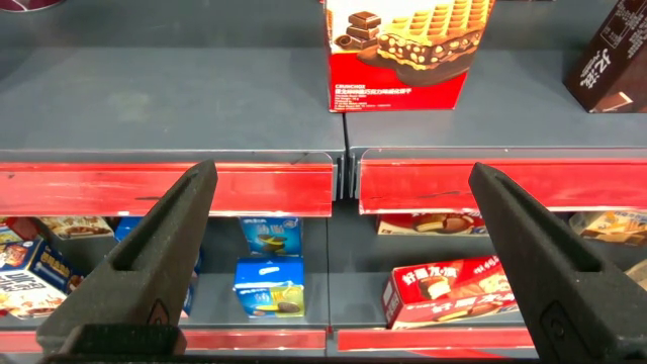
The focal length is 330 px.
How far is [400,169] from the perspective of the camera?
22.1cm

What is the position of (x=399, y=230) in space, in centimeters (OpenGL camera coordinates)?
(15.4, -9.4, -64.9)

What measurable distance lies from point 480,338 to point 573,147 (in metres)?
0.457

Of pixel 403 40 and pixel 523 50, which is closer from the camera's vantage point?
pixel 403 40

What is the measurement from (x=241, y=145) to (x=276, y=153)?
0.026 metres

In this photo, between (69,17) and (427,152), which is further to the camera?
(69,17)

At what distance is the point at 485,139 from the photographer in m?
0.231

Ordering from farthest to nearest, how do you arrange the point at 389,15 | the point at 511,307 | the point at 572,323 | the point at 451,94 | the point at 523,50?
the point at 511,307 → the point at 523,50 → the point at 451,94 → the point at 389,15 → the point at 572,323

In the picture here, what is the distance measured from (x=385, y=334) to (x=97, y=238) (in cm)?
57.3

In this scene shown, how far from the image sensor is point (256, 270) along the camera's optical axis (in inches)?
18.67

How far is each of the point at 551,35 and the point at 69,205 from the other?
44.9 cm

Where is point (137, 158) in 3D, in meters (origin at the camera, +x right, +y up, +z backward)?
(-0.127, 0.017, -0.227)

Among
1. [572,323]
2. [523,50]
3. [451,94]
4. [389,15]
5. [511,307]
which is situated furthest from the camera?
[511,307]

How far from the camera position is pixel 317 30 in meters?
0.336

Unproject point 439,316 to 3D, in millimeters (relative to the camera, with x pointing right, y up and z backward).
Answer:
(187, -215, -522)

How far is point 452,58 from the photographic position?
217 millimetres

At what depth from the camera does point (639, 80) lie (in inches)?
8.92

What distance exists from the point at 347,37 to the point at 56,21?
1.107ft

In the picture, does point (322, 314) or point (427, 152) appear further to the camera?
point (322, 314)

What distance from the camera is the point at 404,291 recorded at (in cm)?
48.3

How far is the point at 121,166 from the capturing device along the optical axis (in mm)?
225

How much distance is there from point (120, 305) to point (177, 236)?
0.082 feet

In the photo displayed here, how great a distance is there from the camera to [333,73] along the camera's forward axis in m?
0.222
